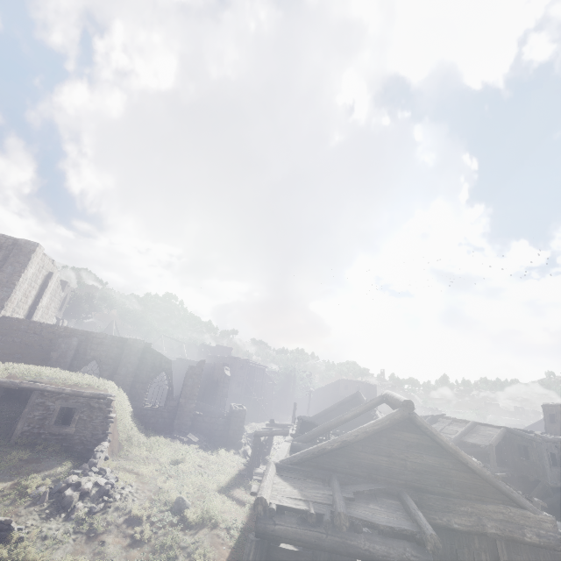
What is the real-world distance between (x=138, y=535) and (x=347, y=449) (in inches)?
316

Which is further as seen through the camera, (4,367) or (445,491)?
(4,367)

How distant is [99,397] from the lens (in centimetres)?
1501

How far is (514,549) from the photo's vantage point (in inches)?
337

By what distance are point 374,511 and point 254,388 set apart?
4569cm

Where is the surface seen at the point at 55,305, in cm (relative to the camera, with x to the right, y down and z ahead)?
(-2456, 273, 3064)

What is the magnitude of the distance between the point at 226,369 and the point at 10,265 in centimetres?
2249

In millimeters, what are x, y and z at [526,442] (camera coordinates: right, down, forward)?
(19284, 12684, 22000)

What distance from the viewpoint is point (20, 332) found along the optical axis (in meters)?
20.9

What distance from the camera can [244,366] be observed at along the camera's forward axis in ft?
157

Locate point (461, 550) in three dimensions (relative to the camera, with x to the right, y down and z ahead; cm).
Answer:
(555, 828, 859)

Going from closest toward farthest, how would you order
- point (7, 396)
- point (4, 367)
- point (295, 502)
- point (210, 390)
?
point (295, 502) < point (4, 367) < point (7, 396) < point (210, 390)

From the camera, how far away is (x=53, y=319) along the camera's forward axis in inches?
1226

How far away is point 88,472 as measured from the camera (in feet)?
39.5

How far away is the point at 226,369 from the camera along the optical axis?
34.2 metres

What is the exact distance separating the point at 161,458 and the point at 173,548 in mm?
7559

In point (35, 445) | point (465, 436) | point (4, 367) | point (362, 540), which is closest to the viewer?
point (362, 540)

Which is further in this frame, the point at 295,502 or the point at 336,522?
the point at 295,502

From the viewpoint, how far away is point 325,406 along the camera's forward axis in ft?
196

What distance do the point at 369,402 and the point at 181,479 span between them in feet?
35.3

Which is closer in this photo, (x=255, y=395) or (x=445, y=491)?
(x=445, y=491)

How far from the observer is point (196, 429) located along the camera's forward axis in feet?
78.4

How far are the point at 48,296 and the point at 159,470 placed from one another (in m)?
22.9
